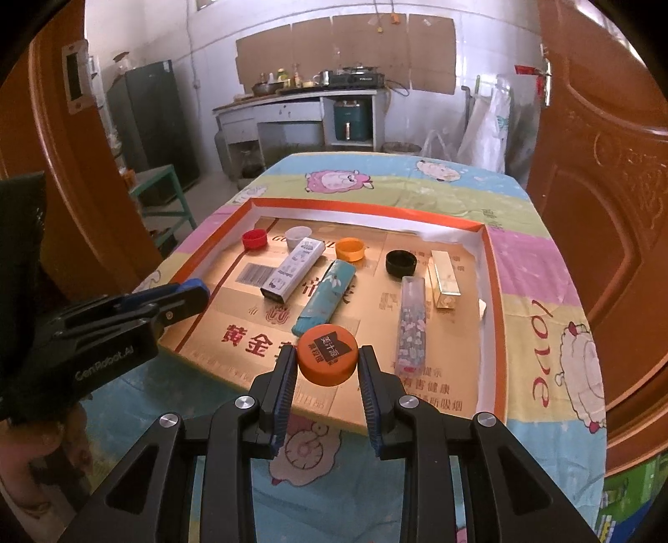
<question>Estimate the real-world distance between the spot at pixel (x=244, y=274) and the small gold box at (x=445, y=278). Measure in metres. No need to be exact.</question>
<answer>Approx. 0.20 meters.</answer>
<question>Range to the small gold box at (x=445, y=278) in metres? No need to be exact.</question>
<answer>Approx. 0.20 meters.</answer>
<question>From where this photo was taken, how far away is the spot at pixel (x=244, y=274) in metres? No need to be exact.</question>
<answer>Approx. 0.26 meters.</answer>
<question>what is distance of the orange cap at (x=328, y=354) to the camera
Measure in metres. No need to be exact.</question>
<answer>Approx. 0.12 meters.</answer>
